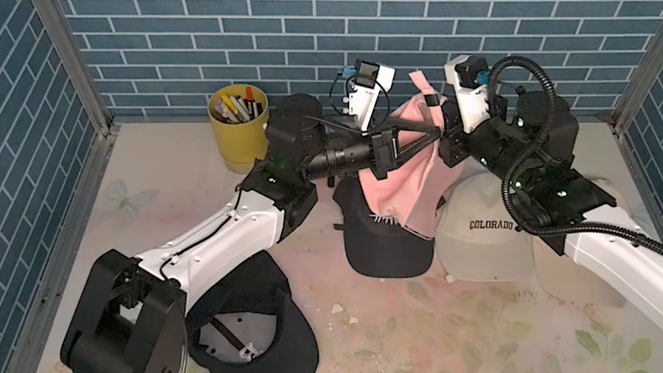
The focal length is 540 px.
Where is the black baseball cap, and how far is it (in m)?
(247, 326), 0.916 m
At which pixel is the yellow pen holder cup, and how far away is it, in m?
(237, 129), 1.048 m
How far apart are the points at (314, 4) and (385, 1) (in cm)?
13.6
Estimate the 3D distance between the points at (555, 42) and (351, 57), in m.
0.41
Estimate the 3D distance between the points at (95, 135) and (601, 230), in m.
1.11
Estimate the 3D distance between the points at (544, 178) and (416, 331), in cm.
41.1
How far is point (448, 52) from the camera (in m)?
1.13
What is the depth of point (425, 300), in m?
0.96
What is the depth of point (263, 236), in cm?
61.9
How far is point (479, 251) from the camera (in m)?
1.01
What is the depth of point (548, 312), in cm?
94.4
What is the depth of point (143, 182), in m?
1.12
